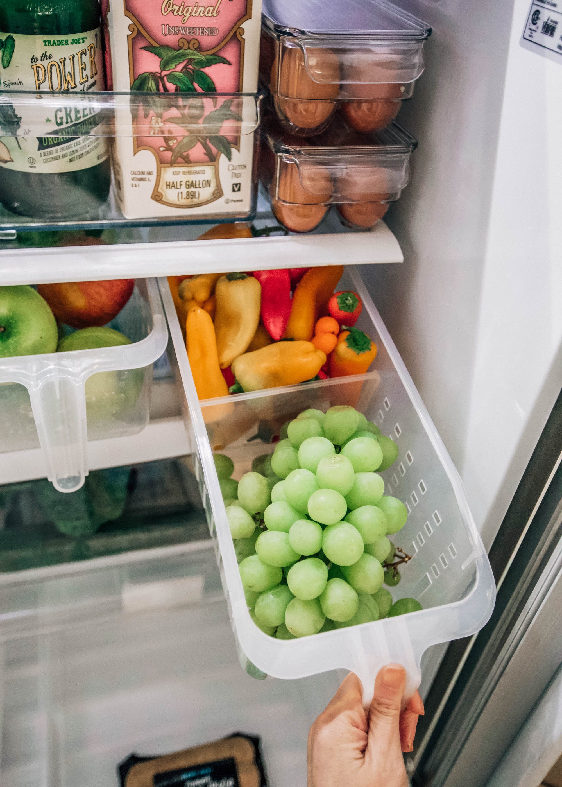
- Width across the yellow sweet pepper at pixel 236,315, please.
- Something like 3.6 cm.
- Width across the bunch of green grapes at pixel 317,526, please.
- Something like 11.8 cm.
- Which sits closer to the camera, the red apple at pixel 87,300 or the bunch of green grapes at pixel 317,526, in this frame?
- The bunch of green grapes is nearer.
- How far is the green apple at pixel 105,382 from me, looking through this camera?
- I'd estimate 61.5 cm.
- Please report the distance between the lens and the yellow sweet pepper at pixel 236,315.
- 65.5 cm or so.
